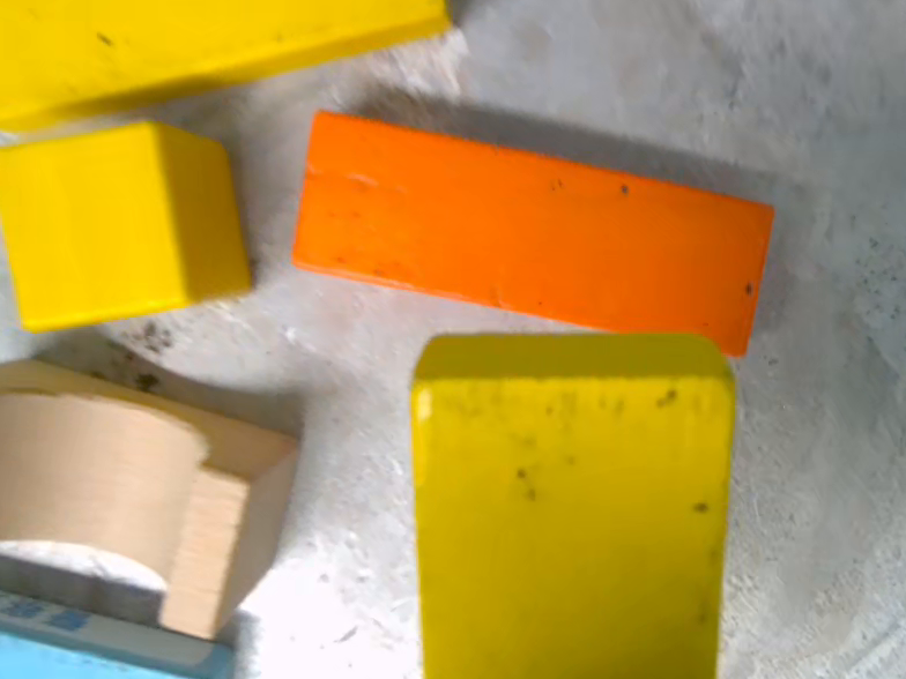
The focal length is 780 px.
### Measure how far the long yellow block at pixel <571, 434> and the orange block at pixel <525, 232> are from each other. No need to be exact.
8 cm

### How long is the orange block at pixel <525, 232> at its longest point? No need to be exact.
9 cm

### Which would the camera see as farther away: the orange block at pixel <525, 232> or the long yellow block at pixel <571, 434>?
The orange block

